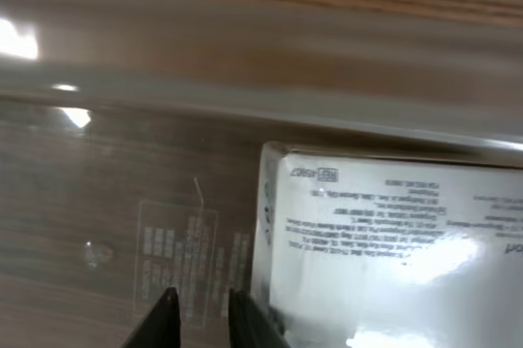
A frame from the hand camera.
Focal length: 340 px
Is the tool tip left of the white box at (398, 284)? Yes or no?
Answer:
yes
